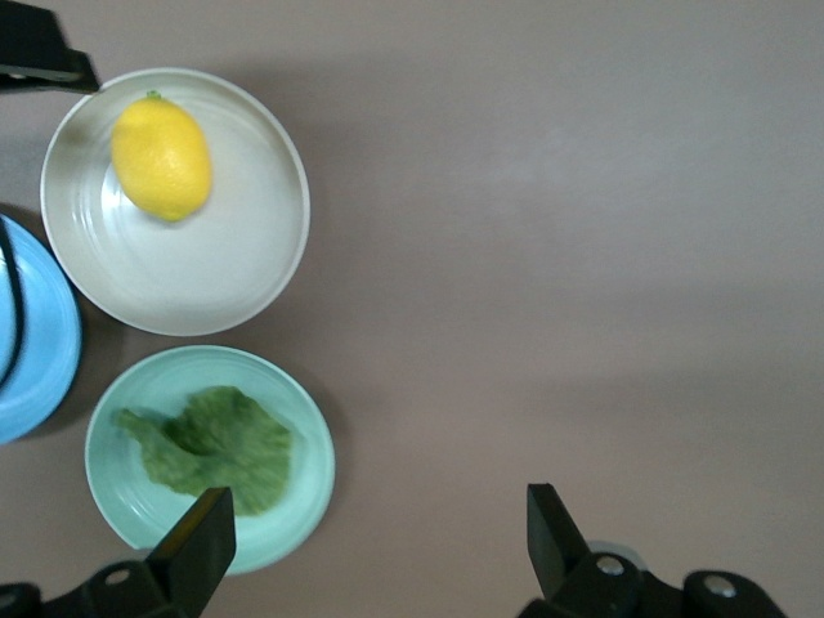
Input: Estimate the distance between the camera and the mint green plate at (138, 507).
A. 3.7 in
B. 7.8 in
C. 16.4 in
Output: C. 16.4 in
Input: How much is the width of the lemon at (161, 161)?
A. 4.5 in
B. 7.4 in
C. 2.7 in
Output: C. 2.7 in
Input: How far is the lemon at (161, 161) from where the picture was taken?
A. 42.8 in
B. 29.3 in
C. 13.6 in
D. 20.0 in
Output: C. 13.6 in
